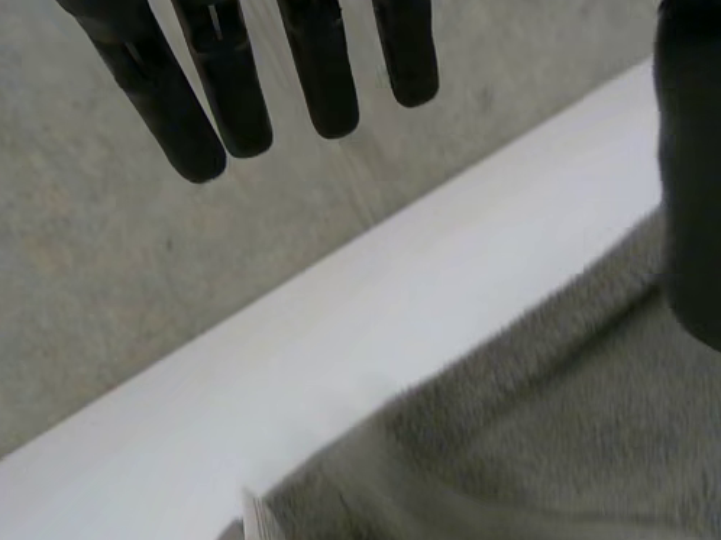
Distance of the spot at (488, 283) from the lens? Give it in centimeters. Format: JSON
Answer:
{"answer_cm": 41.6}
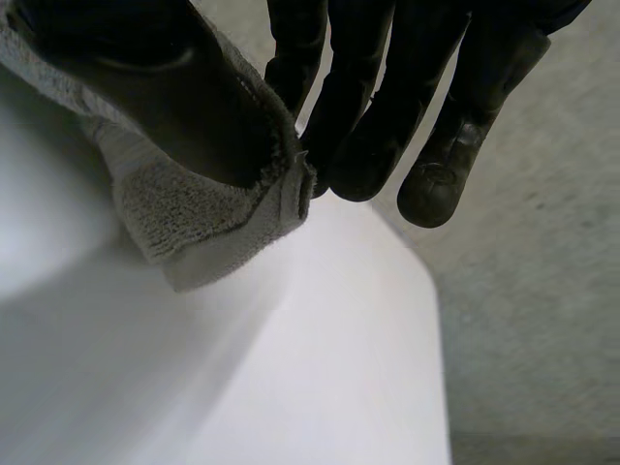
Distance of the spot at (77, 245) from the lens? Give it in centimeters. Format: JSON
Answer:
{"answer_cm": 20.7}
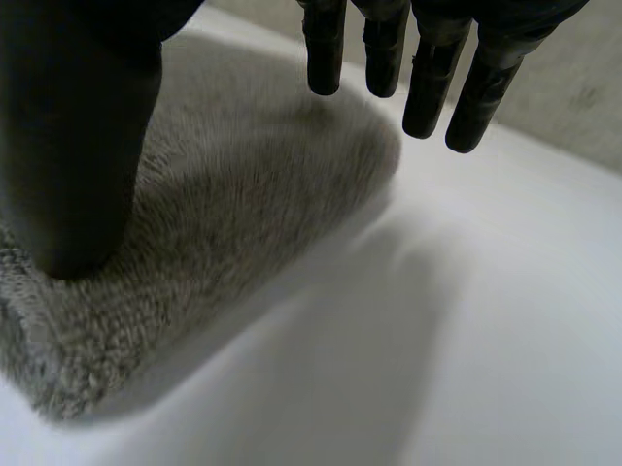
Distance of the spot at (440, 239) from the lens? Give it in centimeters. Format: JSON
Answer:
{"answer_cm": 22.8}
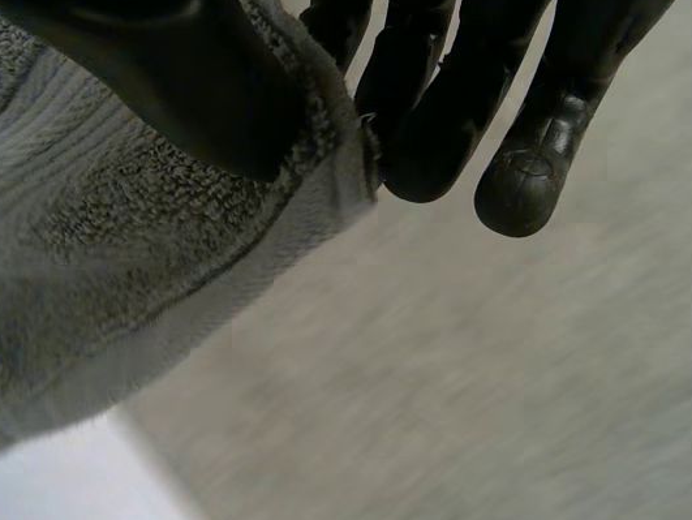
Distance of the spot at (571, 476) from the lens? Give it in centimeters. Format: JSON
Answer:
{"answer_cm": 61.5}
